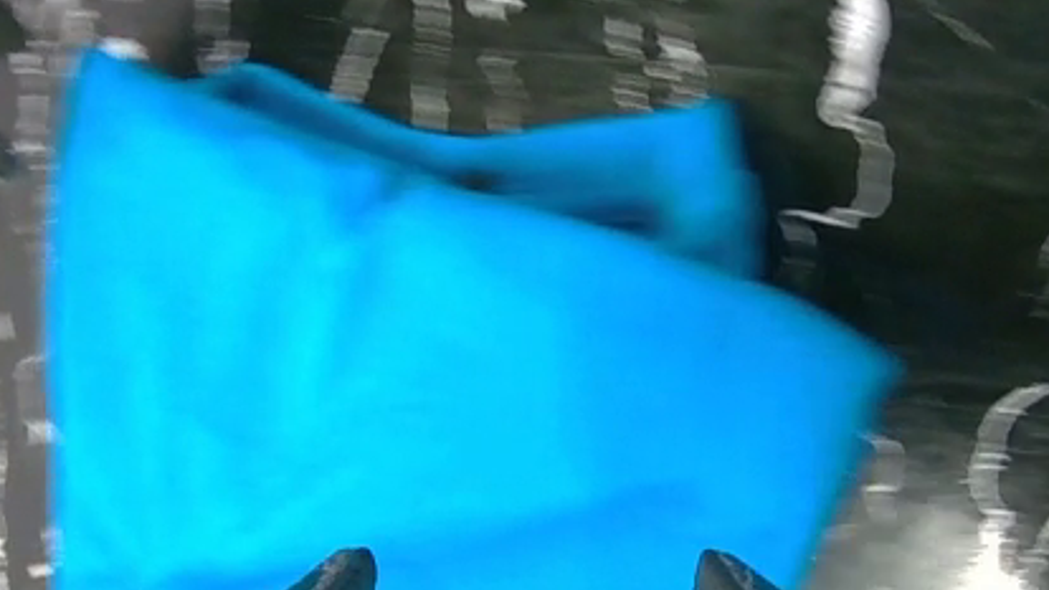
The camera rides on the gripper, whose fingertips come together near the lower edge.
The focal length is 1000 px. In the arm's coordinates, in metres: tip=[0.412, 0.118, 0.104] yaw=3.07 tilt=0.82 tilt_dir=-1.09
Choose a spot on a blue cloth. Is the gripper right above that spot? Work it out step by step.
Blue cloth: at (320, 350)
Where the gripper would land: (671, 493)
Error right in the image ~ -0.098 m
Error up in the image ~ 0.022 m
Image right, in the arm's axes = (cos(yaw), sin(yaw)) = (cos(3.07), sin(3.07)) = (-0.997, 0.072)
Image up, in the arm's axes = (-sin(yaw), cos(yaw)) = (-0.072, -0.997)
Move = error right * image right + error up * image up = -0.098 * (-0.997, 0.072) + 0.022 * (-0.072, -0.997) = (0.096, -0.029) m
Goal = tip + move = (0.412, 0.118) + (0.096, -0.029) = (0.508, 0.089) m
Length of the move = sqrt(0.096**2 + (-0.029)**2) = 0.100 m
Lined up (within 0.02 m)? 0.100 >= 0.02, so no
